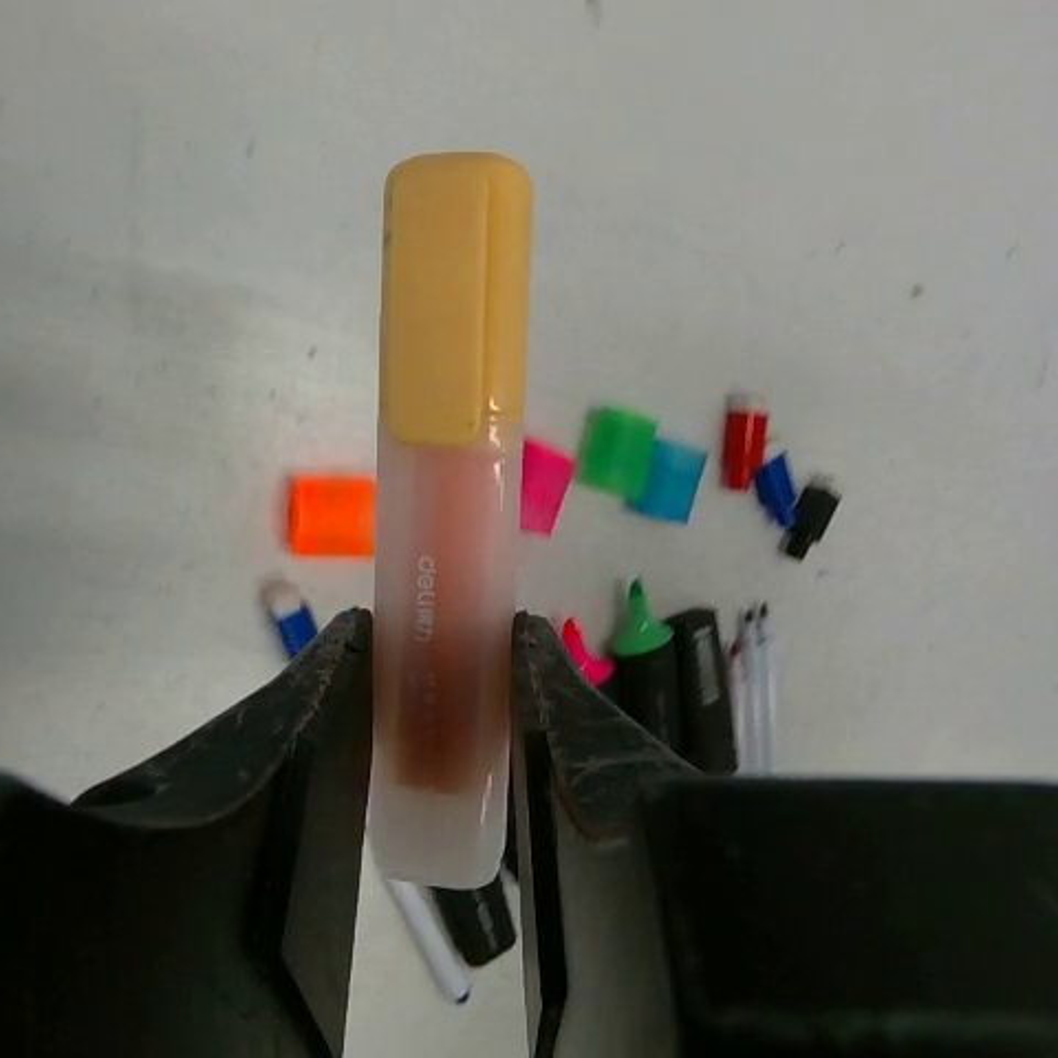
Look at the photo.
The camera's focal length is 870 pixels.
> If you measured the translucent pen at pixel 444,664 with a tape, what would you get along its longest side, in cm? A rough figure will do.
12 cm
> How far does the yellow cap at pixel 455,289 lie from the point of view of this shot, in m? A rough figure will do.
0.13 m
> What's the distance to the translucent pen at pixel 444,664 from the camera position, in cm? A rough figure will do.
14 cm
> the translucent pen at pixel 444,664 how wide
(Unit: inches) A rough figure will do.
1 in
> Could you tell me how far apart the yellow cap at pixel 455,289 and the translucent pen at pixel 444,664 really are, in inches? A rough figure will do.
2 in
